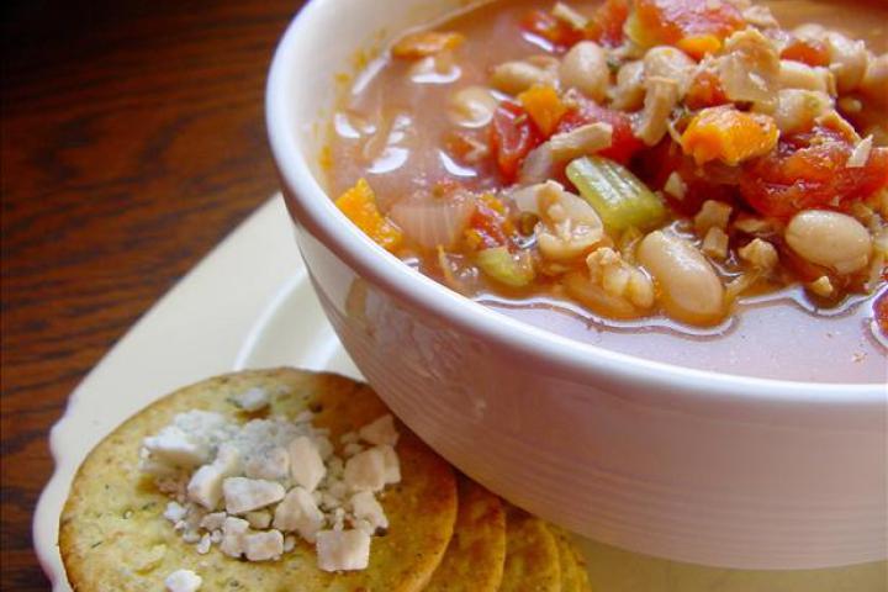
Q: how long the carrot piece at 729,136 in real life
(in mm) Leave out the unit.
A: 14
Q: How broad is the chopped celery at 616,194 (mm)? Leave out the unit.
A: 8
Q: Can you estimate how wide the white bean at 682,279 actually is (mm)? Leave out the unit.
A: 8
